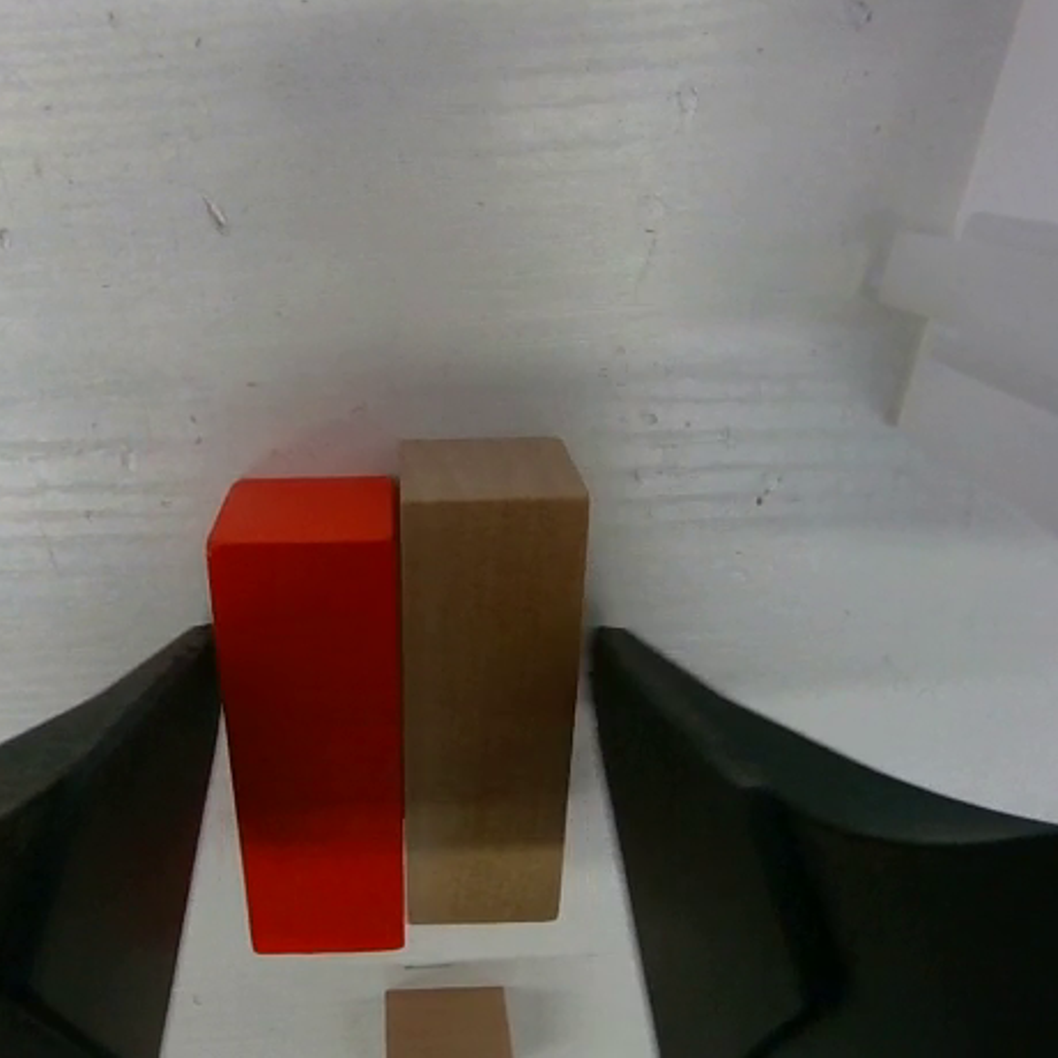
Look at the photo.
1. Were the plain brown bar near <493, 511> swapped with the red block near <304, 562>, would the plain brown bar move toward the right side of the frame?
No.
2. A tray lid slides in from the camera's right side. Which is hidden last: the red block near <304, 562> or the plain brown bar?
The red block.
